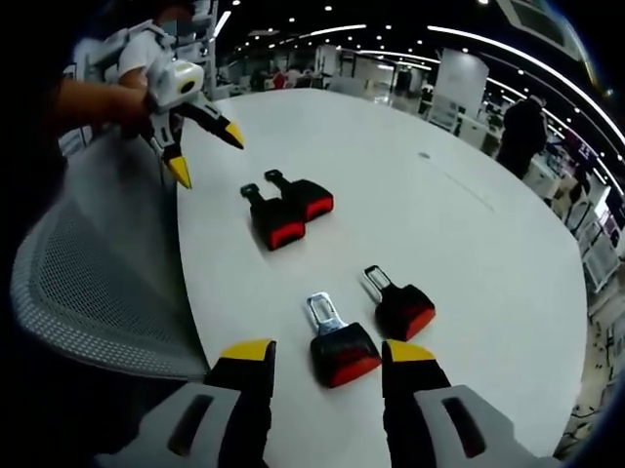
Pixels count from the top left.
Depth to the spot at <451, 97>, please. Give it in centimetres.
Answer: 280.7 cm
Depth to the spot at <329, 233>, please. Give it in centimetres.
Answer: 27.4 cm
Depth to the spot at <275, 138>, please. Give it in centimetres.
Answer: 50.6 cm
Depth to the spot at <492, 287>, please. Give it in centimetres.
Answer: 22.3 cm
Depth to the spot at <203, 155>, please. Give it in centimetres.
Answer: 43.9 cm
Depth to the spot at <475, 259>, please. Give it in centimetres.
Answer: 25.7 cm
